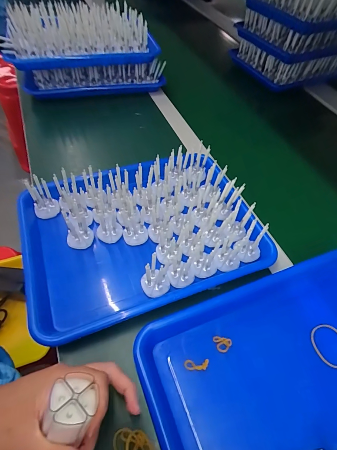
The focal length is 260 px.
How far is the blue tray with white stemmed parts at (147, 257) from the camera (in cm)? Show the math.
Edges: (27, 315), (267, 224)
True size: about 37.5 cm
Size in the image = sqrt((267 - 27)^2 + (315 - 224)^2) = 257 px
Depth = focal length * true size / size in the image = 260 * 37.5 / 257 = 37.9 cm
